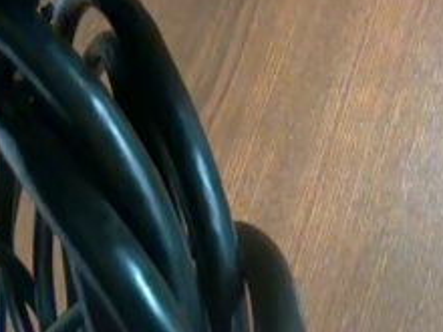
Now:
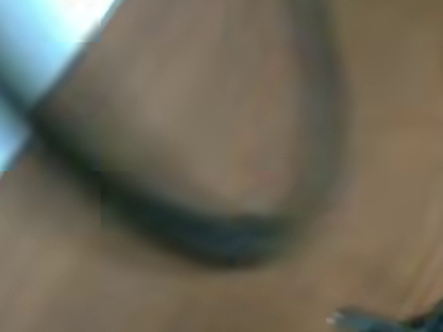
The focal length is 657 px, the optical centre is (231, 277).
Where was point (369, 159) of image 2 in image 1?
hidden
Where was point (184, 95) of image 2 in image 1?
out of view
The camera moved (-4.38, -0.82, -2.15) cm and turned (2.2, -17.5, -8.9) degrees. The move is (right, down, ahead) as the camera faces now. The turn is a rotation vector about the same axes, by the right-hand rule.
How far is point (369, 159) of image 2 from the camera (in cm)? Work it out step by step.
Same point in image 1: hidden, so can't triangulate
Depth by eye ≈ 45.2 cm
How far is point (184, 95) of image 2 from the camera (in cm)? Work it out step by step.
Same point in image 1: out of view, so can't triangulate
Depth by eye ≈ 55.3 cm
